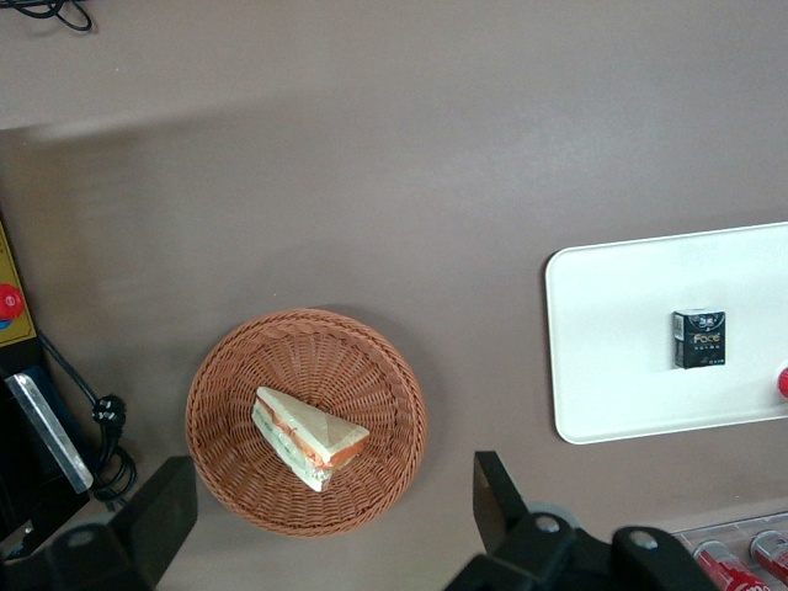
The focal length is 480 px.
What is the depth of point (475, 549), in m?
0.67
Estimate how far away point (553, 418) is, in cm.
64.2
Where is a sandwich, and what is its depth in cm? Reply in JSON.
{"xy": [309, 437], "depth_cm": 52.9}
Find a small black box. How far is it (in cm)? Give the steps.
Position in the image: (698, 339)
Endpoints: (698, 310), (698, 366)
Apparent size = 366 - 310 = 56 px
Real size ~ 7.2 cm
Depth = focal length * real size / apparent size = 480 * 7.2 / 56 = 61.7 cm
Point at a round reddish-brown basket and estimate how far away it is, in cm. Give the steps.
Position in the image: (233, 369)
Endpoints: (186, 422), (426, 422)
Apparent size = 426 - 186 = 240 px
Real size ~ 29.1 cm
Depth = focal length * real size / apparent size = 480 * 29.1 / 240 = 58.2 cm
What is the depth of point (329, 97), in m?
0.58
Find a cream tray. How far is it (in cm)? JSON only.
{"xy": [615, 369], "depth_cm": 63.4}
